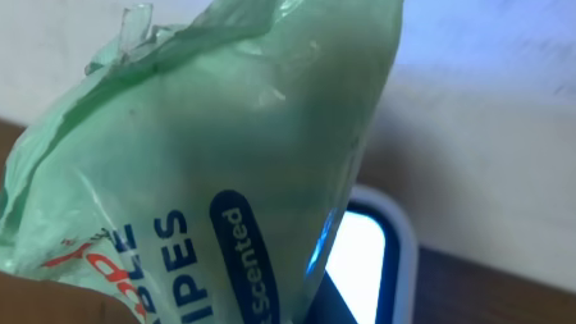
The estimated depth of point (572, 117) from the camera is 182 millimetres.
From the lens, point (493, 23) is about 158 millimetres away.
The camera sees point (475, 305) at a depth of 253 millimetres.
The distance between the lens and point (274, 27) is 73 millimetres.
